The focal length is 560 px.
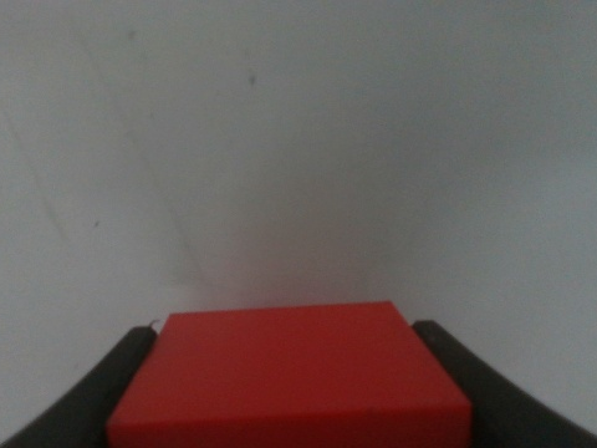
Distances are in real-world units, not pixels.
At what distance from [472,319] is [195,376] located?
0.079 meters

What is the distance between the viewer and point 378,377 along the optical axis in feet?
0.320

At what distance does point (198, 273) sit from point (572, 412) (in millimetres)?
106

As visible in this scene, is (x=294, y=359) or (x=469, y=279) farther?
(x=469, y=279)

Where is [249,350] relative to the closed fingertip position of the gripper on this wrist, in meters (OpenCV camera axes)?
(-0.008, -0.004, -0.007)

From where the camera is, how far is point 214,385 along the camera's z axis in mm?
95

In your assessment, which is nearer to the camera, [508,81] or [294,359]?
[294,359]

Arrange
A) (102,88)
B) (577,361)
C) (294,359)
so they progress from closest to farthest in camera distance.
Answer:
1. (294,359)
2. (102,88)
3. (577,361)

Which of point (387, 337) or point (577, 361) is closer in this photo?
point (387, 337)

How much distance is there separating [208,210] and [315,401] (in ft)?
0.204

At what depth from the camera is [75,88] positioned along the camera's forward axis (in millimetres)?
131

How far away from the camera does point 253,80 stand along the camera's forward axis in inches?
5.28

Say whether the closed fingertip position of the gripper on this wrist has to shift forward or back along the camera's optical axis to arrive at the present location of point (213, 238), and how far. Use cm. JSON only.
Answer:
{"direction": "forward", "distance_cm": 1.9}

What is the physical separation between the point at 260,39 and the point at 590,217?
94 mm

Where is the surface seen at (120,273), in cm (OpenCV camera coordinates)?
(-4.4, 1.2, 13.7)

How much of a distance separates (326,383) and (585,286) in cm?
8.8

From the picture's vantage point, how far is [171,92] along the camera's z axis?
13.3cm

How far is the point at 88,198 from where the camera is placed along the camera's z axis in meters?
0.134

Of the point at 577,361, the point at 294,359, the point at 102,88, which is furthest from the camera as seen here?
the point at 577,361

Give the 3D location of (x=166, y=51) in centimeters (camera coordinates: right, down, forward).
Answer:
(-3.1, -4.0, 13.1)

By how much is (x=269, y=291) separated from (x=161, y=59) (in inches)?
2.44

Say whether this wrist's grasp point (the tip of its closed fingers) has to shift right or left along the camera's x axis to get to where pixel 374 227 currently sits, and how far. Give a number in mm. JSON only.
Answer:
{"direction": "right", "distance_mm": 21}

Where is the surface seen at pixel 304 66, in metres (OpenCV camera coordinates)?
(0.001, -0.038, 0.135)

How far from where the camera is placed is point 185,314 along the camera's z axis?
0.135 m

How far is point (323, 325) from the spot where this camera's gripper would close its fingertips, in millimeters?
12

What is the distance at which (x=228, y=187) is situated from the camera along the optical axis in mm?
137

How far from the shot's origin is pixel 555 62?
0.141 metres
